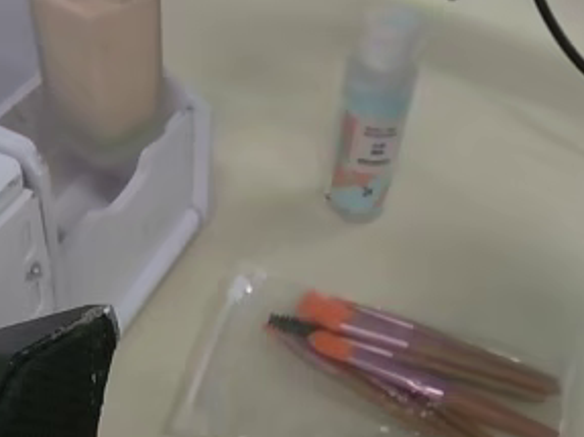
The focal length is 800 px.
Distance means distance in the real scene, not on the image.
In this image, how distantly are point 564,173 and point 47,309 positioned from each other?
30.1cm

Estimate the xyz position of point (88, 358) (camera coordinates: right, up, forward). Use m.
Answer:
(-0.023, -0.016, 0.090)

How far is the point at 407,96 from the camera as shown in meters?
0.357

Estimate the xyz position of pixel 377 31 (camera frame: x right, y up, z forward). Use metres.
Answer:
(0.036, 0.078, 0.337)

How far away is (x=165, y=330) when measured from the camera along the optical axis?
1.100 ft

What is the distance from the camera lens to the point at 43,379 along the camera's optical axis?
76mm

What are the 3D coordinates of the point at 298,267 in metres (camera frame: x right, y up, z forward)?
(0.003, -0.022, 0.369)

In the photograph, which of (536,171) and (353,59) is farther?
(536,171)

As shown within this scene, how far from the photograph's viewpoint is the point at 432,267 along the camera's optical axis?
0.378 m

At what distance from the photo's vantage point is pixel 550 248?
1.295 feet

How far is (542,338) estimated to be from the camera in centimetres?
34.9

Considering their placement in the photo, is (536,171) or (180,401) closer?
(180,401)

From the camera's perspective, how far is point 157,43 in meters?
0.306

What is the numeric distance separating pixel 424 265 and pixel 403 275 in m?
0.014

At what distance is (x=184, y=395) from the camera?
12.24 inches

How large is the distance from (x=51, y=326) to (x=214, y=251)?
0.935 ft

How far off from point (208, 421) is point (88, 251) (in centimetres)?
7.9

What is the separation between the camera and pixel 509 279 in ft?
1.232

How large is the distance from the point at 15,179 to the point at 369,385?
0.162 metres
